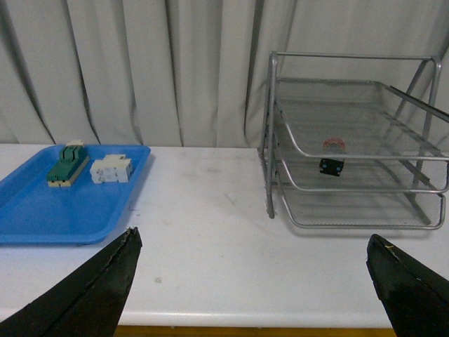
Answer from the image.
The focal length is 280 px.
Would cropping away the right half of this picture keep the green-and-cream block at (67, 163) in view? yes
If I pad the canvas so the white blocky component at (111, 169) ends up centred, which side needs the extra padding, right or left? left
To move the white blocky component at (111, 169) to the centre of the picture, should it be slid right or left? right
